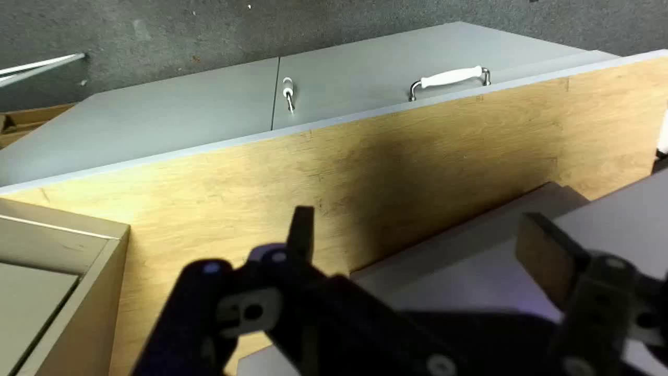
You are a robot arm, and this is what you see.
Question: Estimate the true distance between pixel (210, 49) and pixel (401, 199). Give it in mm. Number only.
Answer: 926

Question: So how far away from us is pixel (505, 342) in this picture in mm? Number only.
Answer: 86

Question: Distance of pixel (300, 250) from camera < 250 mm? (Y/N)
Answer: Y

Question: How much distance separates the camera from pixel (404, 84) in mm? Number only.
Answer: 657

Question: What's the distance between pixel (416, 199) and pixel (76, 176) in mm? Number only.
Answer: 468

